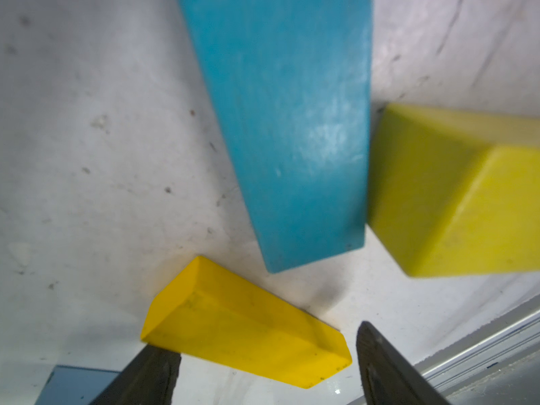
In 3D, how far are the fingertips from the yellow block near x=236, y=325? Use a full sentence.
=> The yellow block near x=236, y=325 is located 28 mm from the end effector's fingertips.
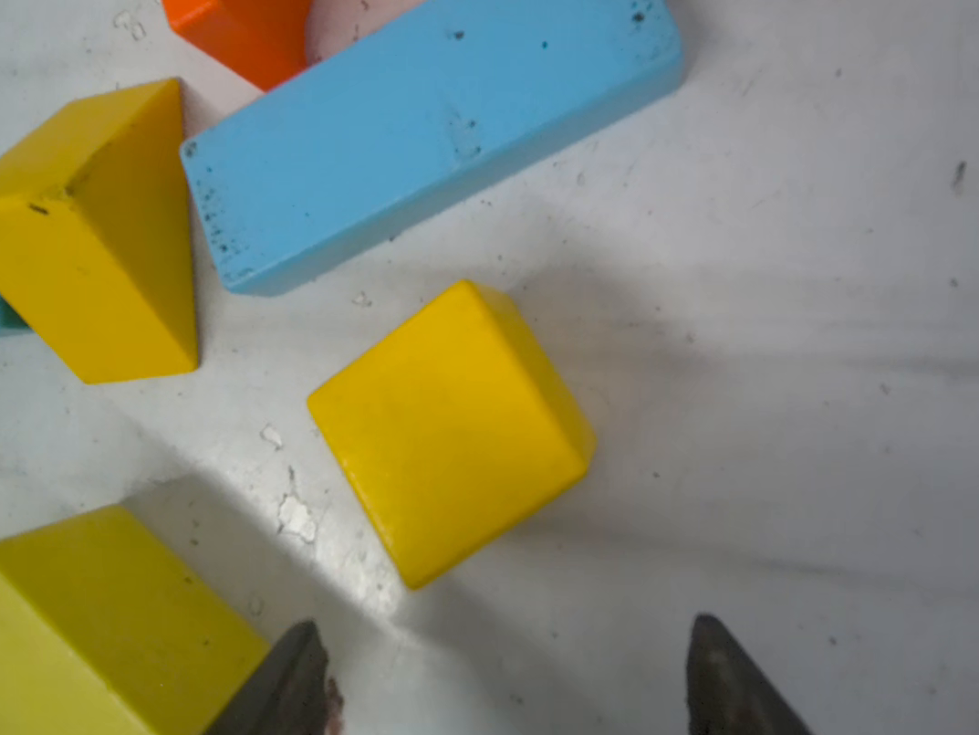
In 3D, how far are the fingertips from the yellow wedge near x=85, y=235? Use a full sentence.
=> The yellow wedge near x=85, y=235 is located 95 mm from the end effector's fingertips.
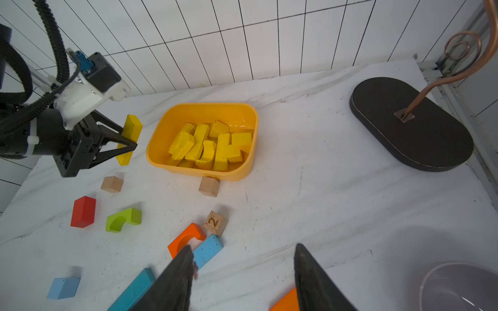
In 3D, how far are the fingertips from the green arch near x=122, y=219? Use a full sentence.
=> The green arch near x=122, y=219 is located 396 mm from the end effector's fingertips.
